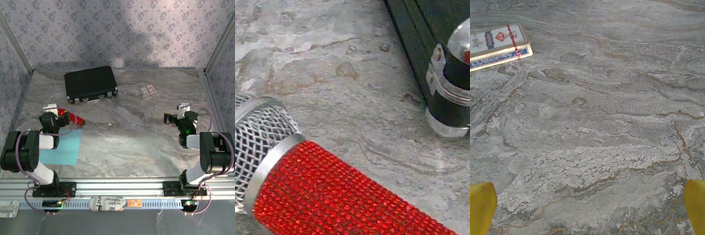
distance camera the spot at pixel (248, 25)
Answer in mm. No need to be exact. ~255 mm
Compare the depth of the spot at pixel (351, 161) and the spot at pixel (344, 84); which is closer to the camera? The spot at pixel (351, 161)
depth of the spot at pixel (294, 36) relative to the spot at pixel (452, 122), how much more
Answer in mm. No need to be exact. ~74 mm
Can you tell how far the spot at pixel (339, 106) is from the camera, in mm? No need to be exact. ~210 mm
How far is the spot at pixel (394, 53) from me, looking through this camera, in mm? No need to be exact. ~243 mm
